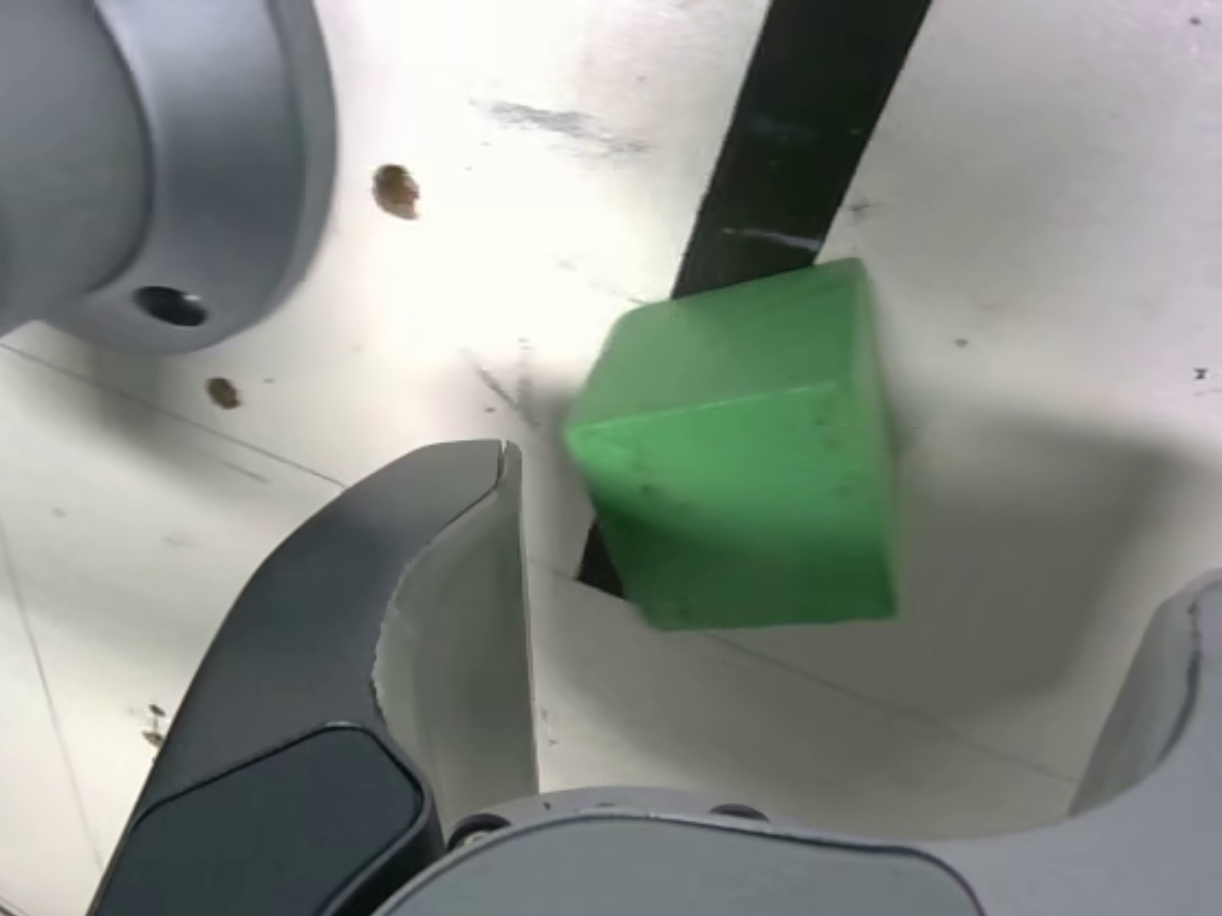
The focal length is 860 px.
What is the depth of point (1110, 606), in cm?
15.5
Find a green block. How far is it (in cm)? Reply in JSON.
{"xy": [743, 450], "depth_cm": 11.4}
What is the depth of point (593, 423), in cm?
12.0
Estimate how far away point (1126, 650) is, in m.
0.159
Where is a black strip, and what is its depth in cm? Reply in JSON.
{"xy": [800, 135], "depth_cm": 12.6}
